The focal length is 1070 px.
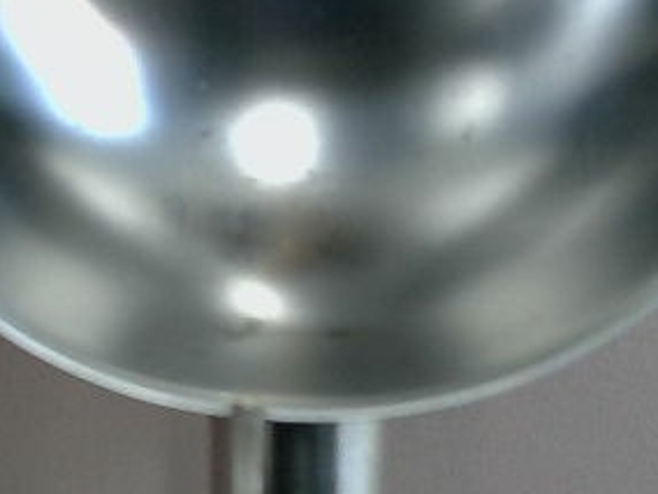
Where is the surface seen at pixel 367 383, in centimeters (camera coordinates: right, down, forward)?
(0.4, 1.5, 11.8)

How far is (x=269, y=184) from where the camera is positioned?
13.9 cm

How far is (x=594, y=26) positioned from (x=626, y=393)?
0.09 m

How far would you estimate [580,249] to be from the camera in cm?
13.4

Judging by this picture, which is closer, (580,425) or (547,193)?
(547,193)

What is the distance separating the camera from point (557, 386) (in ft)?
0.69

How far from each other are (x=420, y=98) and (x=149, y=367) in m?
0.05

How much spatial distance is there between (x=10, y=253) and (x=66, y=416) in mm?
84

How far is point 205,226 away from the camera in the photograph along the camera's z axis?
0.442ft

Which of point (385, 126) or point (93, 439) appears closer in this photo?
point (385, 126)

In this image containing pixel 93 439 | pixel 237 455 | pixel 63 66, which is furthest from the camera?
pixel 93 439

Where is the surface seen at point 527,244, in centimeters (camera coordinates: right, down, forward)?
(2.4, 0.0, 13.6)

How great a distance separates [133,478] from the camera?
201mm

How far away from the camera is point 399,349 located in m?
0.12

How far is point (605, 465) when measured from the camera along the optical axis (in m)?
0.21

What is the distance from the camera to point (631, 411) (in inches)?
8.39

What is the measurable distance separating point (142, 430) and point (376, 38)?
0.09 meters

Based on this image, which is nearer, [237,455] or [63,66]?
[237,455]

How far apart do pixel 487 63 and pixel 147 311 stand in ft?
0.18

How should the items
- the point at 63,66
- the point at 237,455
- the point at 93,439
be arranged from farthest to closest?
the point at 93,439 > the point at 63,66 > the point at 237,455

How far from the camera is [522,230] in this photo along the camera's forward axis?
13.7 cm

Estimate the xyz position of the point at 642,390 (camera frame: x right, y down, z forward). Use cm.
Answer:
(5.9, 2.8, 21.3)

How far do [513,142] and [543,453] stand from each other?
0.09m
